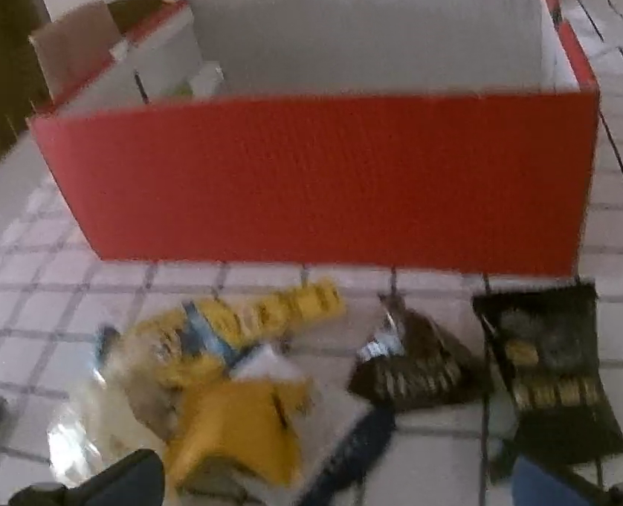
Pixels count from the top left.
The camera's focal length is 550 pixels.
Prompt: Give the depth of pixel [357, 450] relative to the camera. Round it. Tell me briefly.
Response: It's about 20 cm away.

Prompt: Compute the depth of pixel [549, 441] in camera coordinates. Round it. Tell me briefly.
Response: Somewhere near 18 cm.

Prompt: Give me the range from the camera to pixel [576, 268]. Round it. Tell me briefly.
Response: It's roughly 25 cm from the lens.

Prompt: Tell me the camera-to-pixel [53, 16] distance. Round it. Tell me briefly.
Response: Around 121 cm.

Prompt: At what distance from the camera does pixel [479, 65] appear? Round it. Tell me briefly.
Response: 40 cm.

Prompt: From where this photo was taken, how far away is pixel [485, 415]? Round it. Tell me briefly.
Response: Estimated at 21 cm.

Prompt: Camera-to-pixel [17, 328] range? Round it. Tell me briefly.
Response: Depth: 31 cm.

